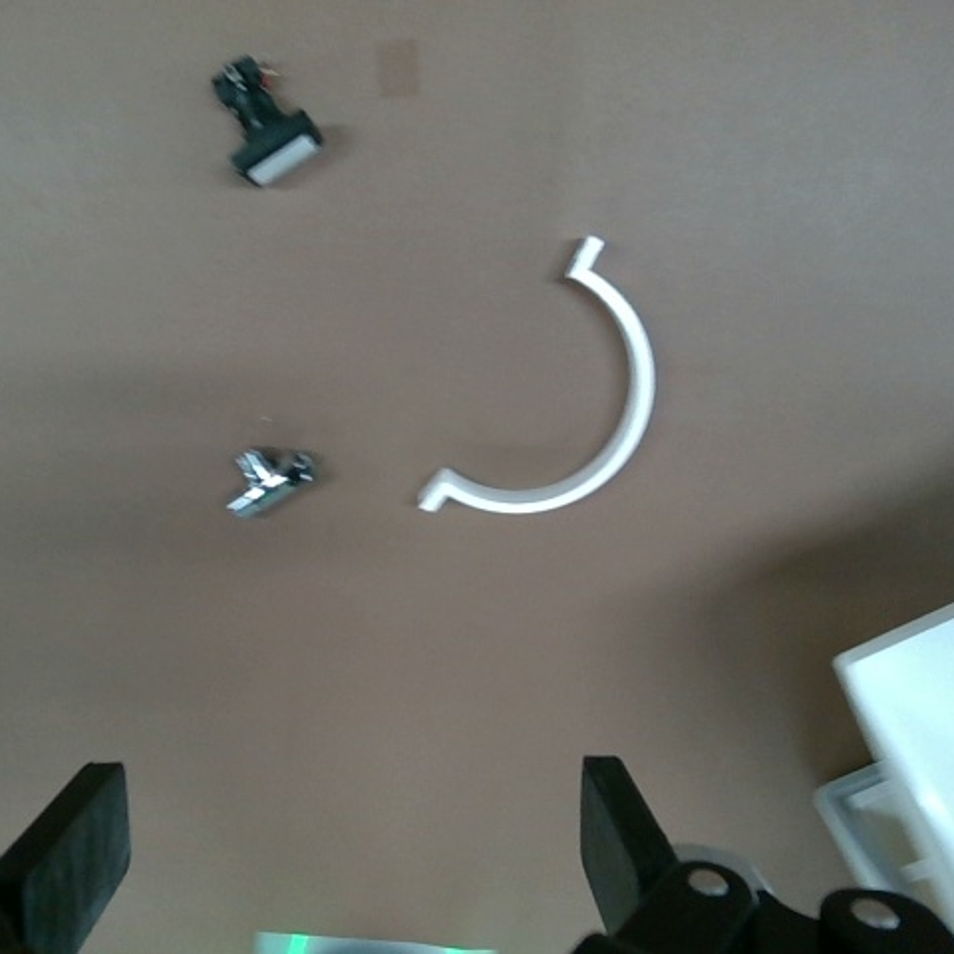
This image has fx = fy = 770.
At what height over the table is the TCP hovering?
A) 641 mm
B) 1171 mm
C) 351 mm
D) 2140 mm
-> C) 351 mm
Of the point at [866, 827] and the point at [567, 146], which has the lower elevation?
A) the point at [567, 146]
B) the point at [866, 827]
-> A) the point at [567, 146]
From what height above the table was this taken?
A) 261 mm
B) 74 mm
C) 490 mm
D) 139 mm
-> C) 490 mm
